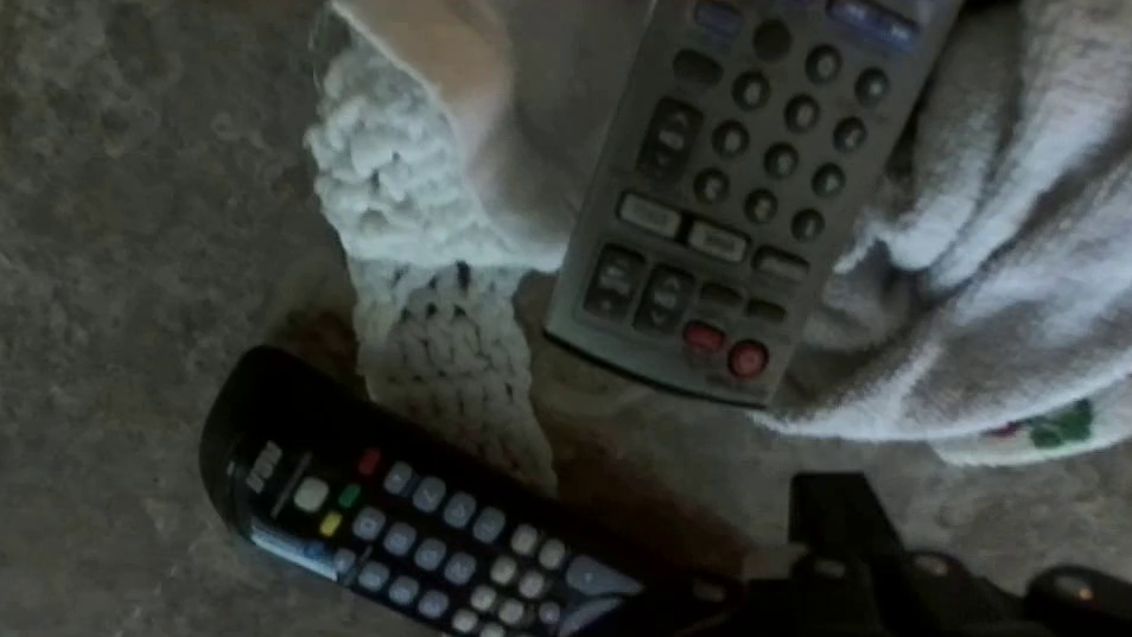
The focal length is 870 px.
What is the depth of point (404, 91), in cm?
15.7
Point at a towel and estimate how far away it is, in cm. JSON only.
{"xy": [1100, 222], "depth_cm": 16.1}
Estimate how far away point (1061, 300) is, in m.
0.17
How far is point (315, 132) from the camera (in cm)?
17.3
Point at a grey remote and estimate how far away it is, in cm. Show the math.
Pixel: (733, 197)
Edge pixels: (621, 100), (861, 211)
Span in the image = √((861 − 621)² + (211 − 100)²) = 264 px
Actual span ≈ 4.6 cm
Distance from the camera = focal length × actual span ÷ span in the image = 870 × 4.6 ÷ 264 = 15.2 cm
